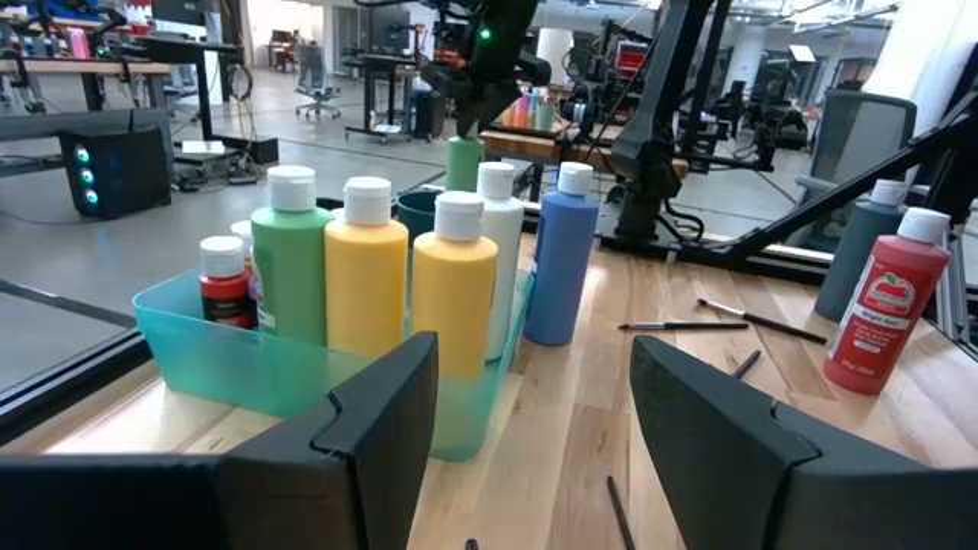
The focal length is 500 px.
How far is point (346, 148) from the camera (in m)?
3.905
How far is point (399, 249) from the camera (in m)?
0.298
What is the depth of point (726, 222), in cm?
271.9
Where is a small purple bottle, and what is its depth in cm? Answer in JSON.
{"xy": [569, 213], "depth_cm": 42.0}
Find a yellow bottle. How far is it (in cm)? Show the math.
Pixel: (364, 237)
Edge pixels: (365, 177), (365, 356)
Span in the image = 356 − 177 = 179 px
Physical span ≈ 11.2 cm
Distance = focal length × physical span / span in the image = 500 × 11.2 / 179 = 31.3 cm
